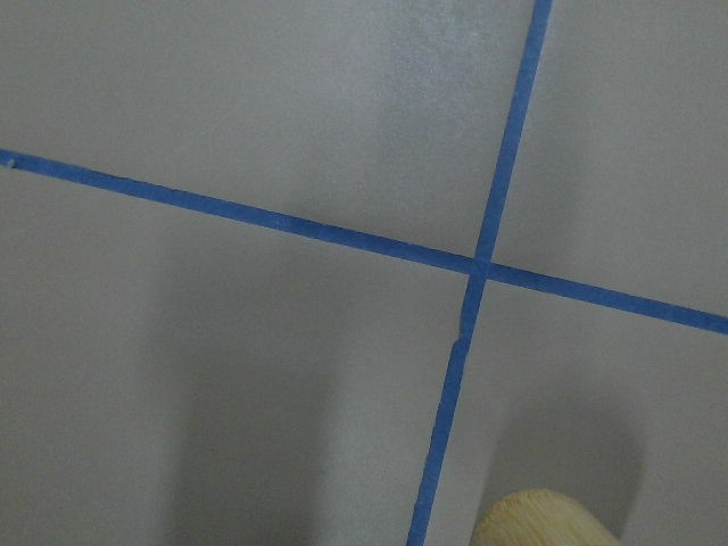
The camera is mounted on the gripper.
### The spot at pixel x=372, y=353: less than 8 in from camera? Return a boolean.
false

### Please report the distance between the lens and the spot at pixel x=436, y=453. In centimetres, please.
Around 30.7 cm.

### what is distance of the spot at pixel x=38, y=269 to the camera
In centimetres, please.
It's roughly 31.3 cm from the lens.

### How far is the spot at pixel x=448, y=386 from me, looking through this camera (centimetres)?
It's about 30.8 cm away.

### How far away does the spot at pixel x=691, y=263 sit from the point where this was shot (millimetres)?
Depth: 306 mm.

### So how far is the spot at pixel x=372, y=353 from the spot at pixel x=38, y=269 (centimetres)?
Somewhere around 20.6 cm.

